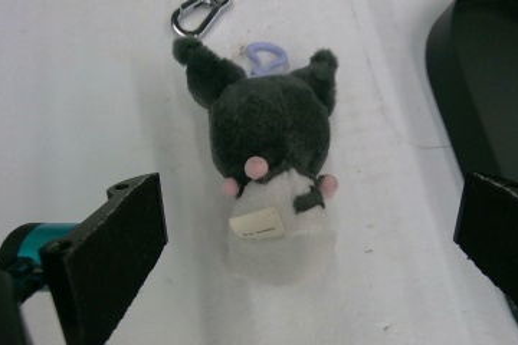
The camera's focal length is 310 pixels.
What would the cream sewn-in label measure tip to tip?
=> Based on the photo, the length of the cream sewn-in label is estimated at 2 centimeters.
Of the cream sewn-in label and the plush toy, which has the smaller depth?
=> The cream sewn-in label and the plush toy differ in depth, and the closer of them is the cream sewn-in label.
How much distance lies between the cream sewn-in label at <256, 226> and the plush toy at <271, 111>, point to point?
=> Between the cream sewn-in label at <256, 226> and the plush toy at <271, 111>, the distance is 5 centimeters.
